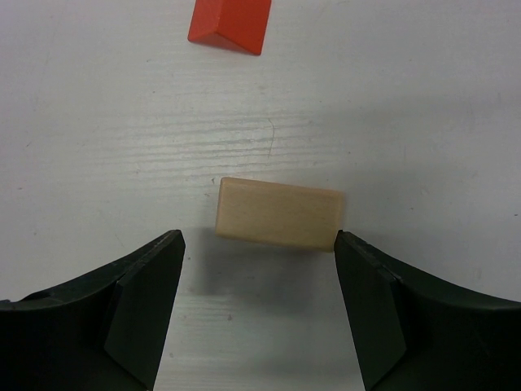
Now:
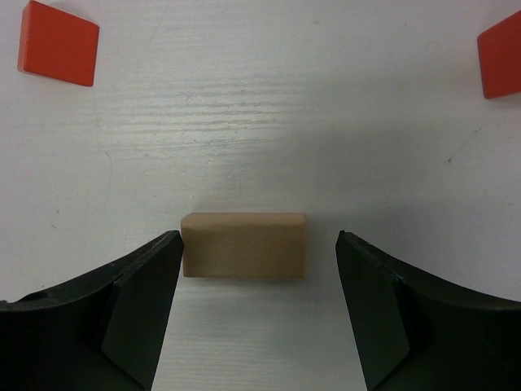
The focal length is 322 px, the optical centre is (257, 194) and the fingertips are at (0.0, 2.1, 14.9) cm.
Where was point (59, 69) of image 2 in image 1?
[239, 35]
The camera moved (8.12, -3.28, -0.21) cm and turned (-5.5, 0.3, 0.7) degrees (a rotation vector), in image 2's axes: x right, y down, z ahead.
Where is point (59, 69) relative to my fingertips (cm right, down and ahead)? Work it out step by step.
In image 1: (239, 35)
Lens distortion: small
Corrected for the turn = (239, 35) rotated by (5.5, -0.3, -0.7) degrees = (234, -5)
Parallax in x = 234 - 59 = 175 px
Pixels from centre = 234 - 257 = -23 px
Depth = (focal length * move right - pixels from centre * move ahead) / parallax = (322 * 8.12 - (-23) * (-0.21)) / 175 = (2614.64 - 4.83) / 175 = 2609.81 / 175 = 14.9 cm
Right of the camera = (x - centre x) * depth / focal length = (59 - 257) * 14.9 / 322 = -9.2 cm
Down from the camera = (y - centre y) * depth / focal length = (69 - 194) * 14.9 / 322 = -5.8 cm
From the fingertips = (right, down, depth) - fingertips = (-9.2, -5.8, 14.9) - (0.0, 2.1, 14.9) = (-9.2, -7.9, 0.0) cm
Would the fingertips close on that exact spot? no
